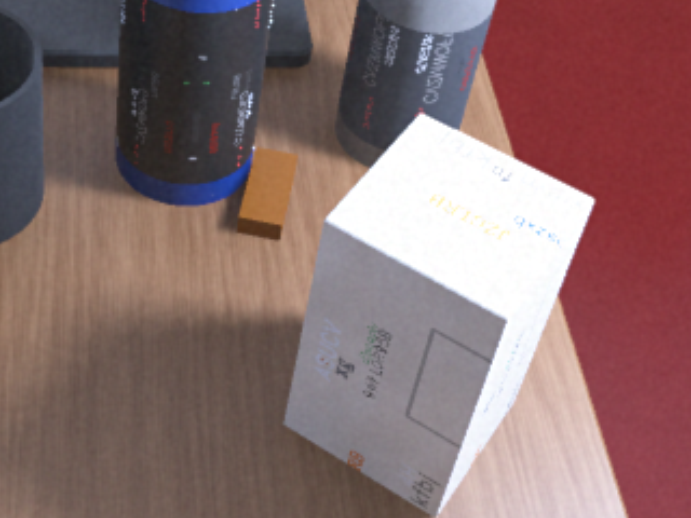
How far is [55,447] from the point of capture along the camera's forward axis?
557 millimetres

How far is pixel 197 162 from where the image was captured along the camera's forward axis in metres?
0.633

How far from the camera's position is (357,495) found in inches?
22.26

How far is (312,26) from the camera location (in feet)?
2.473

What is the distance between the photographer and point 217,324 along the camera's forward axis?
61.1 cm
